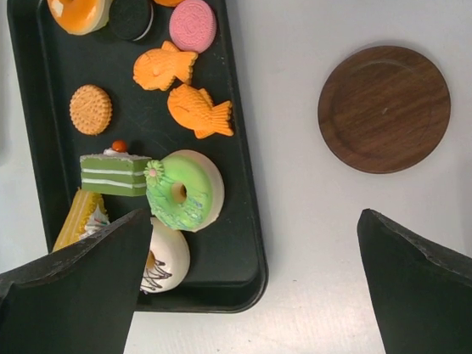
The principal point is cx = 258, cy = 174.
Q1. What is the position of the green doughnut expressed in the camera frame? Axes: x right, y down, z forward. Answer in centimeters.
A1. (-6.0, 0.7, 30.0)

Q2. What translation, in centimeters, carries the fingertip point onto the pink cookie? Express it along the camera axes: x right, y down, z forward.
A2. (-5.3, -14.9, 15.7)

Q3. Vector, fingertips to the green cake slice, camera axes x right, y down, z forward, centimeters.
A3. (-13.1, -1.7, 17.9)

